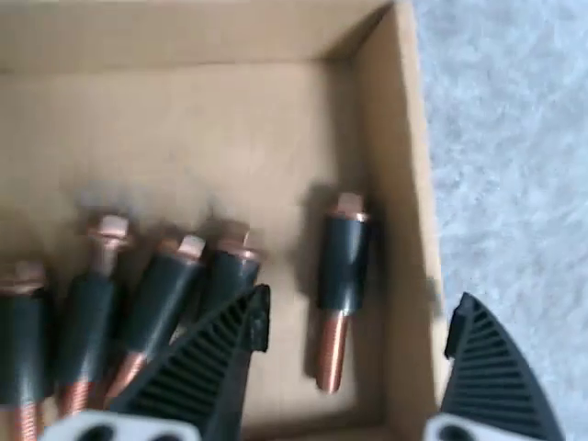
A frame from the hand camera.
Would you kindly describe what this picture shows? A gripper's two dark, ridged fingers are held over an open cardboard box containing several copper-coloured bolts with black sleeves, on a mottled grey surface.
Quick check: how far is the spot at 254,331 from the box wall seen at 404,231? 68 mm
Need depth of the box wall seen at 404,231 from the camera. 150 mm
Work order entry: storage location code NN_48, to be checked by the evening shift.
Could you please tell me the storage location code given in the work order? The storage location code is NN_48.
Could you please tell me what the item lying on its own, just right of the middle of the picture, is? A copper-coloured bolt with a black sleeve
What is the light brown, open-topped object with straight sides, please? A cardboard box
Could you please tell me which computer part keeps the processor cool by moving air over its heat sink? The cooling fan
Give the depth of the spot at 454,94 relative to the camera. 185 mm
